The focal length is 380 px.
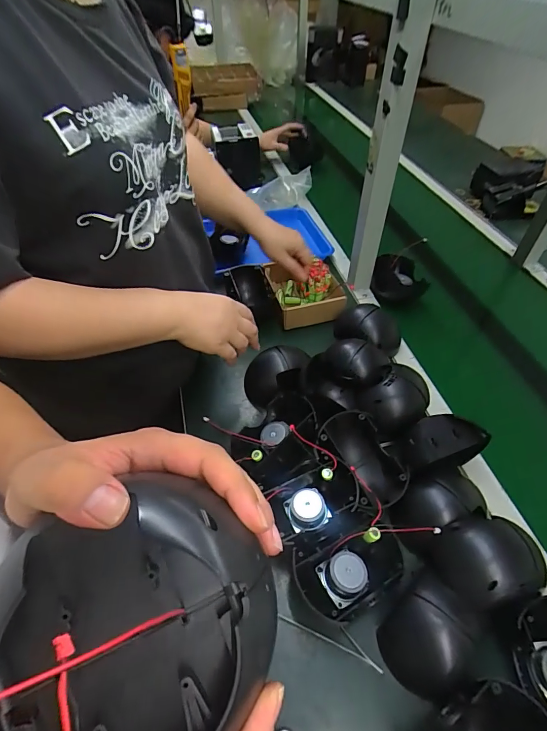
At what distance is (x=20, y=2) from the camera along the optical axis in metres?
0.319

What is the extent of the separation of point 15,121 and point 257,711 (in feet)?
1.407

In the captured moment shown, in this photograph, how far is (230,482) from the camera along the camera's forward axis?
0.195 m

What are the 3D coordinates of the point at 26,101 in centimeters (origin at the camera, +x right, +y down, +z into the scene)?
(-20.0, -21.3, 31.5)

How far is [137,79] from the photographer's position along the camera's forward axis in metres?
0.432

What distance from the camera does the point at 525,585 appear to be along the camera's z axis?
0.382 m

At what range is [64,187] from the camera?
0.362 metres

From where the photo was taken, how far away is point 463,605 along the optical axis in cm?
39.4

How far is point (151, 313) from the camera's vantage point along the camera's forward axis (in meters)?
0.449

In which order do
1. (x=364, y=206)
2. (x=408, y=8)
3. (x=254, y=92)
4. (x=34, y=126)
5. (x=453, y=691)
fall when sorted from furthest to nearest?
(x=254, y=92) → (x=364, y=206) → (x=408, y=8) → (x=453, y=691) → (x=34, y=126)

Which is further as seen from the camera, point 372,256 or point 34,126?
point 372,256

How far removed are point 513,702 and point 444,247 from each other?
0.893 metres

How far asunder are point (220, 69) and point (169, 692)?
5.426 feet

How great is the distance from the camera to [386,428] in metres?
0.561

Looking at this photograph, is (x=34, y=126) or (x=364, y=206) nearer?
(x=34, y=126)

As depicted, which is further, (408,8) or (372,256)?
(372,256)

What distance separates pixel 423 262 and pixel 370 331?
8.63 inches

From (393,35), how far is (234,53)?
45.39 inches

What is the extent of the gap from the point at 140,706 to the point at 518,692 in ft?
1.222

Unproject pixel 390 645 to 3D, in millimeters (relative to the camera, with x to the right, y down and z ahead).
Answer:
(133, 316, 411)

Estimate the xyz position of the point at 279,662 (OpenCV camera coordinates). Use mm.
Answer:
(7, 330, 406)

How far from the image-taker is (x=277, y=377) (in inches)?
24.04

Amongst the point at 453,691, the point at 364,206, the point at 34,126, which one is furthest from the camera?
the point at 364,206
